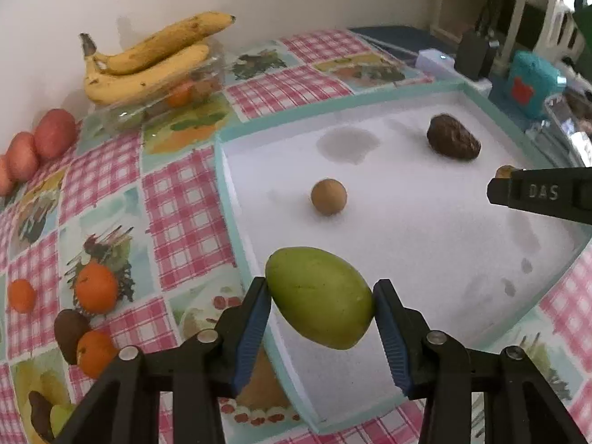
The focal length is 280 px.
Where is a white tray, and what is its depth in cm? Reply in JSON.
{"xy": [404, 255], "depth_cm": 18.4}
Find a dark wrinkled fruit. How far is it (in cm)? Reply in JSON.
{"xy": [453, 141], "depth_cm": 22.0}
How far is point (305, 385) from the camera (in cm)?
13.7
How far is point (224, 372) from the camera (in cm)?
6.4
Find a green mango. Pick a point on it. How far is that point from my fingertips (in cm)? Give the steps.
Where the fingertips would meet: at (318, 283), depth ≈ 13.1 cm
Green mango: at (319, 296), depth ≈ 10.3 cm
Forward = object depth - fingertip depth = 10.3 - 13.1 = -2.8 cm
Right of the fingertips ≈ 0.0 cm
Down from the fingertips ≈ -0.2 cm
Distance = √(forward² + right² + down²) = √((-2.8)² + 0.0² + (-0.2)²) = 2.8 cm
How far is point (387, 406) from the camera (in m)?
0.111
